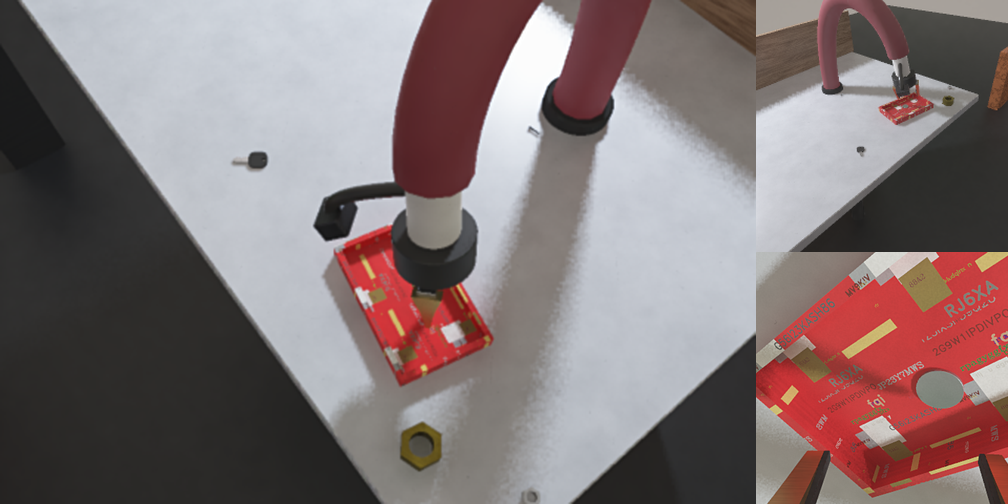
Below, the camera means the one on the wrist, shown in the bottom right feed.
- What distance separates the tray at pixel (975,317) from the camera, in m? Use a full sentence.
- From the viewpoint of this photo, the tray at pixel (975,317) is 0.11 m away.
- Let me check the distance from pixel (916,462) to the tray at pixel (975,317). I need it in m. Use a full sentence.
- Measured point to point, pixel (916,462) and the tray at pixel (975,317) are 0.09 m apart.
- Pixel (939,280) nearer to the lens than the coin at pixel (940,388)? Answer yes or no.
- Yes
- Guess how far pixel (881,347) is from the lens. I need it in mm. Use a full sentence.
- The camera is separated from pixel (881,347) by 135 mm.
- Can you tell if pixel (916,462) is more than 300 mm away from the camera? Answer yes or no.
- No
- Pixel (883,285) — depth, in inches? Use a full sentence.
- In this image, the depth of pixel (883,285) is roughly 5 in.
